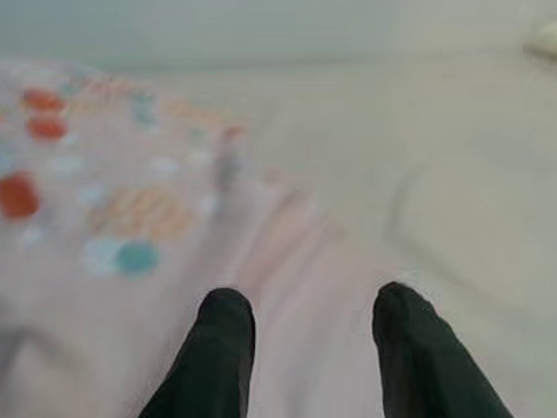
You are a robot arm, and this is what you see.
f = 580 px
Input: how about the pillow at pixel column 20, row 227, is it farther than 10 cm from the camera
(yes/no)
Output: yes
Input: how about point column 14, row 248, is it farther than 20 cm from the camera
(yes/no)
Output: yes
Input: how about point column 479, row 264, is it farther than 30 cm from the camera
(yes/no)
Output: yes
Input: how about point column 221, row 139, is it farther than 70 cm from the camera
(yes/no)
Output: no
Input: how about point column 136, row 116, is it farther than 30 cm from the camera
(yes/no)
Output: yes
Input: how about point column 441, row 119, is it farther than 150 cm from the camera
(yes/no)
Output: no
